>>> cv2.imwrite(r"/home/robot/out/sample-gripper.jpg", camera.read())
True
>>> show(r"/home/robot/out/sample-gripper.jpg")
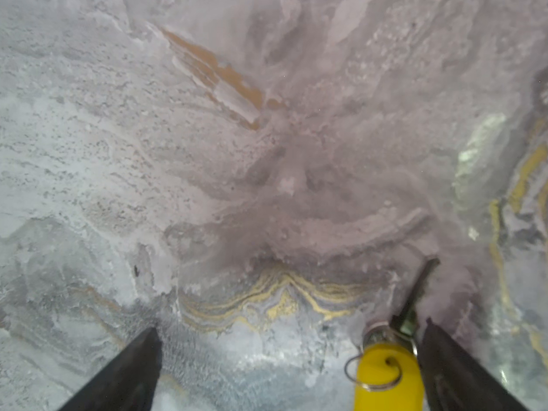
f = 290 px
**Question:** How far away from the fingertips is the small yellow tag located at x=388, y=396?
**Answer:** 3.9 centimetres away.

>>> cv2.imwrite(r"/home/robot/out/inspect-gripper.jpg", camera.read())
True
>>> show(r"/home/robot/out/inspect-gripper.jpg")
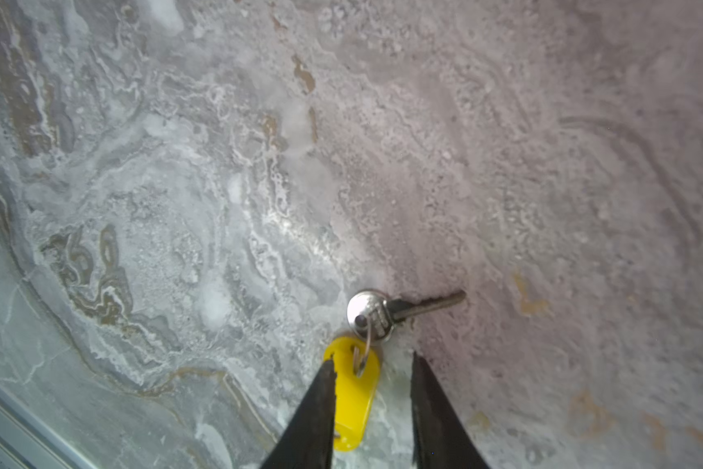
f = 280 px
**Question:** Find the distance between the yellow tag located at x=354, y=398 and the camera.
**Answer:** 9.8 centimetres, roughly.

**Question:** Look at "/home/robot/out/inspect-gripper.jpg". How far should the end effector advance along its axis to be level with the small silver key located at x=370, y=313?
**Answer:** Looks like 1.3 centimetres.

